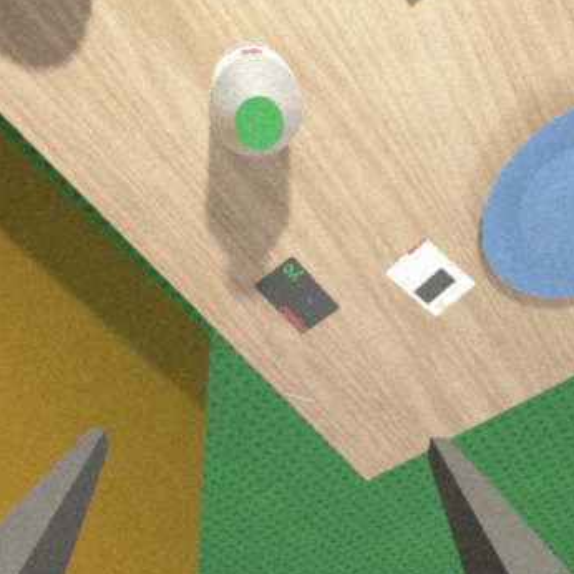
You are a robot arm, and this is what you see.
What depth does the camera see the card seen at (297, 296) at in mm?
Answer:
562 mm
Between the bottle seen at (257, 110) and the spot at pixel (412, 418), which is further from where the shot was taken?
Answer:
the spot at pixel (412, 418)
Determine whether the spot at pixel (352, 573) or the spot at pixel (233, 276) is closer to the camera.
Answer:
the spot at pixel (233, 276)
